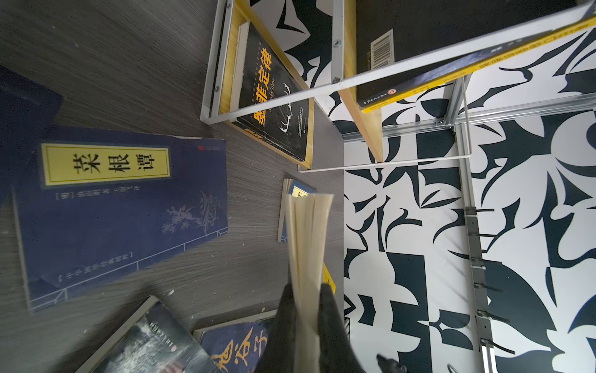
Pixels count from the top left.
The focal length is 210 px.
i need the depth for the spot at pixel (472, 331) ~67.9 centimetres
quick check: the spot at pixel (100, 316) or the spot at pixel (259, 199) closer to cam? the spot at pixel (100, 316)
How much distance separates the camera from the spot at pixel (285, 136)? ~39.4 centimetres
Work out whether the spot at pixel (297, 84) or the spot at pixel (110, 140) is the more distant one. the spot at pixel (297, 84)
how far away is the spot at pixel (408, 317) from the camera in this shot ~76.3 centimetres
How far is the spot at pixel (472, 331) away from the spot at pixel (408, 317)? ~18.8 centimetres
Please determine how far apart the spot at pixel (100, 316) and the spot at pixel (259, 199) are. ~24.3 centimetres
